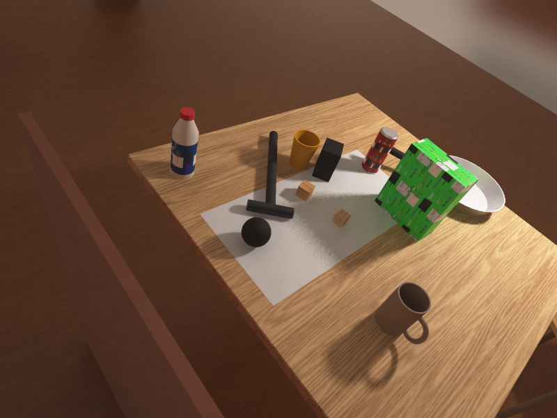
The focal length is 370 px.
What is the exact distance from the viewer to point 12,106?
209.5 centimetres

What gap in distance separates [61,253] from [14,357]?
64.8cm

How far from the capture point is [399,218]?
95.9 centimetres

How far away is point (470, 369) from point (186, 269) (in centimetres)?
124.6

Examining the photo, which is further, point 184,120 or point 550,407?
point 550,407

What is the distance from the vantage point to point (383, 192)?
3.196ft

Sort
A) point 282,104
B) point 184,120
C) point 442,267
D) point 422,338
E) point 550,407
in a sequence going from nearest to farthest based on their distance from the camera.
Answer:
point 422,338 < point 184,120 < point 442,267 < point 550,407 < point 282,104

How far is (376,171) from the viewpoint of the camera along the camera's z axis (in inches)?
42.61

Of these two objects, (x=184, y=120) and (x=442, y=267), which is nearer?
(x=184, y=120)

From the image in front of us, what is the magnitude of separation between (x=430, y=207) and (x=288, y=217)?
33.9cm

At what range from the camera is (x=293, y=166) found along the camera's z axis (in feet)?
3.321

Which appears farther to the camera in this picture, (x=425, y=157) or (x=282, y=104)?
(x=282, y=104)

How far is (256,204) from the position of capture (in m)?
0.851

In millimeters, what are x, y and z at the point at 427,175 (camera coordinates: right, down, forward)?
(347, -78, 858)

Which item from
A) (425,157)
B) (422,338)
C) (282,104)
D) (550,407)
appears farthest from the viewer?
(282,104)

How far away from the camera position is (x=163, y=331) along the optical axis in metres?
0.479

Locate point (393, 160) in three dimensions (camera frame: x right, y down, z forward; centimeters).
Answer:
(36.3, -15.2, 116.4)

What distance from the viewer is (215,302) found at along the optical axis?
1617mm

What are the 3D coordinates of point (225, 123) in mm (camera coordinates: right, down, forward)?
(-356, -577, 2499)

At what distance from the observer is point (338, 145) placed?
97.5 cm

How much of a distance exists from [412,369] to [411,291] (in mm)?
145

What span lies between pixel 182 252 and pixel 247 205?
0.994 m

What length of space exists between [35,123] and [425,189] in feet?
2.693
